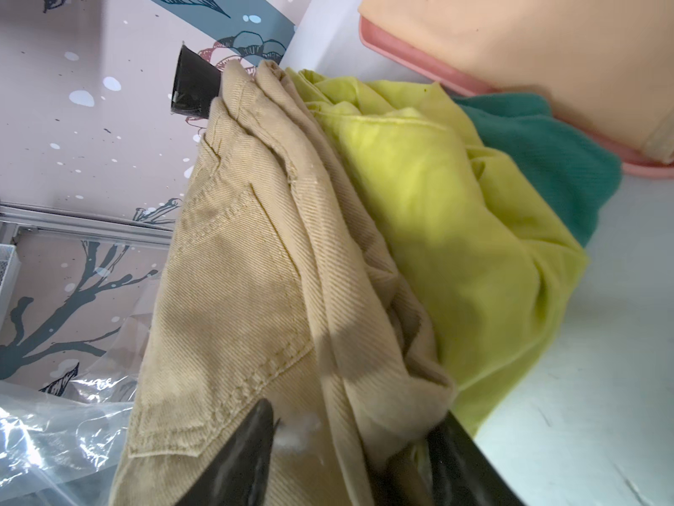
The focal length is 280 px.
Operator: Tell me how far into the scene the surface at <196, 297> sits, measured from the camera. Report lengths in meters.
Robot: 0.166 m
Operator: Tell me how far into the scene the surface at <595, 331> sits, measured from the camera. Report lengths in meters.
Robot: 0.113 m
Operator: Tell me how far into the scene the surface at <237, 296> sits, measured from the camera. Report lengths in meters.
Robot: 0.155 m
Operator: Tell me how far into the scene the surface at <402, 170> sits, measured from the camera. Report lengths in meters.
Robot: 0.107 m
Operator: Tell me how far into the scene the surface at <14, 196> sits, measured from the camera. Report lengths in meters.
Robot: 0.627 m
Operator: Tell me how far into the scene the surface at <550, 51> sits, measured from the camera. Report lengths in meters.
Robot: 0.129 m
